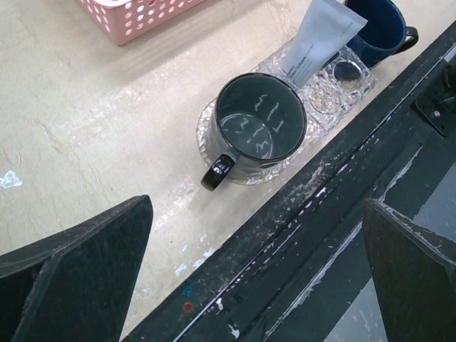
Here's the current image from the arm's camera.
> Tell me whether the jaws would still fall short of the dark mug seen at [386, 37] once pushed 7 inches along their axis.
yes
> how far forward must the claw go to be level with the pink basket seen at [128, 16]
10.4 inches
> the depth at the silvery-grey toothpaste tube seen at [333, 23]?
12.1 inches
> Gripper needs to go left or right to reach the pink basket seen at [128, 16]?
left
> Exercise: find the lateral displacement from the fingertips to the silvery-grey toothpaste tube seen at [333, 23].
2.3 inches right
> What's the left-right separation from the fingertips to the dark mug seen at [386, 37]?
6.2 inches right
